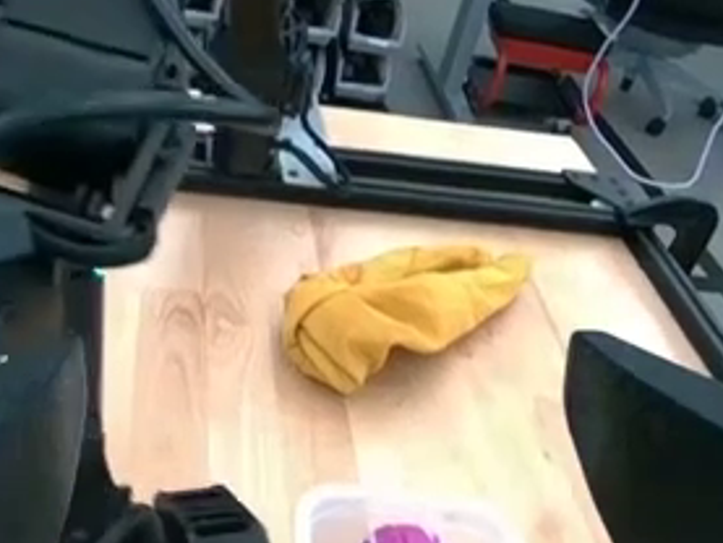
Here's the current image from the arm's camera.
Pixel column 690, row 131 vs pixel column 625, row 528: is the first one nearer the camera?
no

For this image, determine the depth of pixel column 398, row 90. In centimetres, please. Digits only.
282.4

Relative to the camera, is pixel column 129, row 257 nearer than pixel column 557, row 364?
yes

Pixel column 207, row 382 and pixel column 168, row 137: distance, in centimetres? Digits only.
31.1

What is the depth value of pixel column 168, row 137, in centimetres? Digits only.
27.0

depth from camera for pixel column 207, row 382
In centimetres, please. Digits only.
55.6

